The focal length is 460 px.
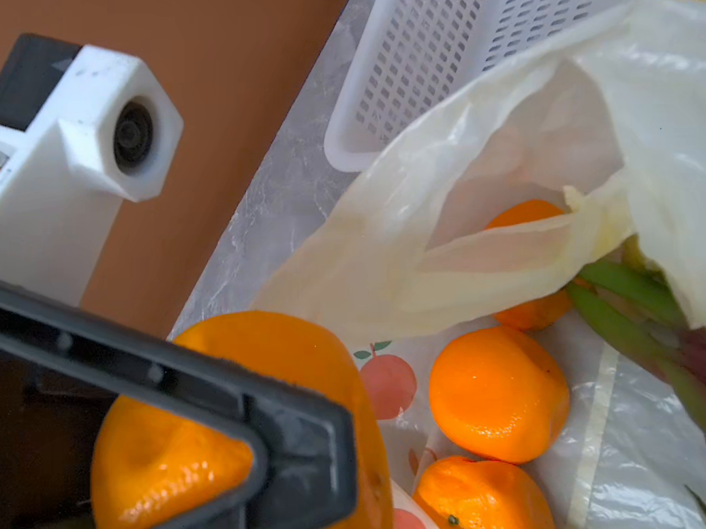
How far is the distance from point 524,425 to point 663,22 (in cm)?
20.7

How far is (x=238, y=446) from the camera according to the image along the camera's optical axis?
69 mm

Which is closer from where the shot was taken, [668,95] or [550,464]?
[668,95]

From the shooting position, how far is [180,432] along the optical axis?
0.070 m

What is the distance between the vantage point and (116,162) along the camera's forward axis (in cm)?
12.1

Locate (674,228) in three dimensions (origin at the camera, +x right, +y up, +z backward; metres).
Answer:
(0.067, 0.006, -0.115)

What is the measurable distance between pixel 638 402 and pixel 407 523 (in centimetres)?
14.2

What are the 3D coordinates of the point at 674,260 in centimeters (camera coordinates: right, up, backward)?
(7.1, 0.0, -12.0)

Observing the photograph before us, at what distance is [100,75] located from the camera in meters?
0.119

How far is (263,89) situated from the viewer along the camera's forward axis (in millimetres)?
659

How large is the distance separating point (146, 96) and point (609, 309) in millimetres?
237

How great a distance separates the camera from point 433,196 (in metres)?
0.134

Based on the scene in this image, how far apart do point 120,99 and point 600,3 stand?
1.336 feet

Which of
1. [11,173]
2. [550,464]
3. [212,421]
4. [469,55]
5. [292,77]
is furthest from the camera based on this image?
[292,77]

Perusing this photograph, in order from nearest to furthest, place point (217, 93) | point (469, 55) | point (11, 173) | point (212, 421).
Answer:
point (212, 421)
point (11, 173)
point (469, 55)
point (217, 93)

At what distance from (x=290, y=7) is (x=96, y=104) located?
24.37 inches

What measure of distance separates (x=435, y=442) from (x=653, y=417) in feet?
0.388

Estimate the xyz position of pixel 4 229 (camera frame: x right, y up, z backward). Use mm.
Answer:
(-84, 8, -98)

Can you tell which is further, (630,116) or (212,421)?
(630,116)

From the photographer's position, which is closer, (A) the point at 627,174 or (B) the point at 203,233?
(A) the point at 627,174

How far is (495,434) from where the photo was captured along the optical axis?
0.882 ft

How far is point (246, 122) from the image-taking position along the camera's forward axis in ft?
2.137

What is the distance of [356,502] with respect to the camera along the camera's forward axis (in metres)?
0.063
